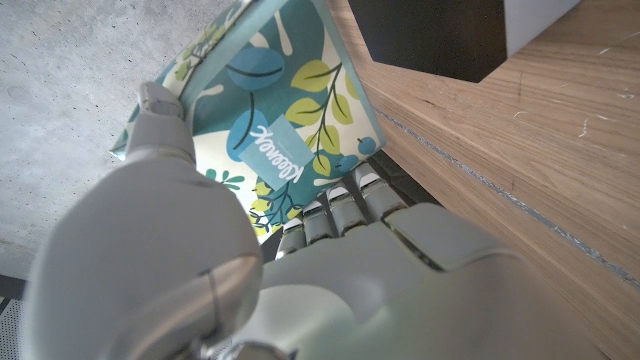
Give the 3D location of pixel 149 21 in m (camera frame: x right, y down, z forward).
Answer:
(-0.513, -0.467, 0.694)

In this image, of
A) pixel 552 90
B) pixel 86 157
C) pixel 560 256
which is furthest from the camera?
pixel 86 157

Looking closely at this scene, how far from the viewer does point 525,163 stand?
0.931 ft

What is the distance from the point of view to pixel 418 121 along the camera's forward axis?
478 mm

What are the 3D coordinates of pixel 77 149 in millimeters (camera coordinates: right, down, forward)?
(-866, -120, 817)

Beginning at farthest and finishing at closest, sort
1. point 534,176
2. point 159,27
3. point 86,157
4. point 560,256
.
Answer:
point 86,157 > point 159,27 > point 560,256 > point 534,176

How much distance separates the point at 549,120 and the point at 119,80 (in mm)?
1061

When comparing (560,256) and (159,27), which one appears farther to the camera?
(159,27)

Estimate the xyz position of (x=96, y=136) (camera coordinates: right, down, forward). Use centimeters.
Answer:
(-79.0, -16.2, 81.0)

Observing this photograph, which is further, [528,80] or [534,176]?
[534,176]

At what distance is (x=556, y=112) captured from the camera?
211 mm

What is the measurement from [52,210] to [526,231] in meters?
1.50

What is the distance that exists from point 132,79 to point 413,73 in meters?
0.88

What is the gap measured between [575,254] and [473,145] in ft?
0.60

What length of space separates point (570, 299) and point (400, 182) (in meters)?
0.48

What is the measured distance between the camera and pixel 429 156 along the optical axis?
21.12 inches

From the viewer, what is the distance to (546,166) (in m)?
0.26

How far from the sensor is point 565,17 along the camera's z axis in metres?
0.17

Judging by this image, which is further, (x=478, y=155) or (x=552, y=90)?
(x=478, y=155)

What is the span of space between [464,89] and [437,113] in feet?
0.31

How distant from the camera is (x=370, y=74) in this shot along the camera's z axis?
551 mm

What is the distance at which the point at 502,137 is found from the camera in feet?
0.96

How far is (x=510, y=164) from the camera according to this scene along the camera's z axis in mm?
308
